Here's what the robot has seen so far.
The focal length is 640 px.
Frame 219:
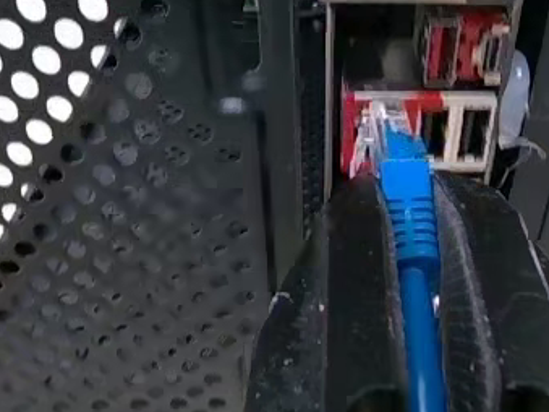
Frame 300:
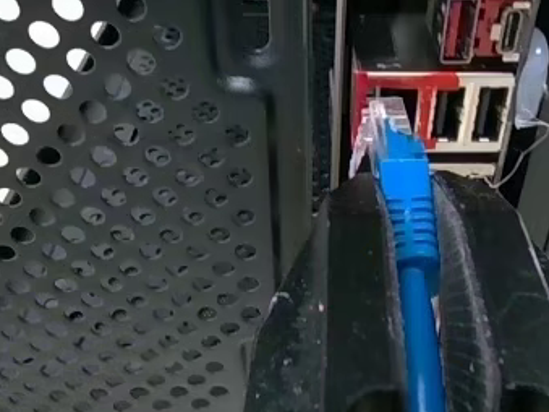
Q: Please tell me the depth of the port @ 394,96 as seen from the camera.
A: 13 centimeters
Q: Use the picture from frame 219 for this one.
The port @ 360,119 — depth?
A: 13 centimeters
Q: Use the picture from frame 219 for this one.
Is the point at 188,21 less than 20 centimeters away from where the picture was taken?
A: yes
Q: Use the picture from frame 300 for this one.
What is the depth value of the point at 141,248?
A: 15 centimeters
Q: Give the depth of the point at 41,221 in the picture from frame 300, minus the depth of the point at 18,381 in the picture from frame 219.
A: -4 centimeters
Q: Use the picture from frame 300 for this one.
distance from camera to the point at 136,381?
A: 18 centimeters
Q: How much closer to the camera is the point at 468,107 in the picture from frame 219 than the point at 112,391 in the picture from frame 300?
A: 5 centimeters
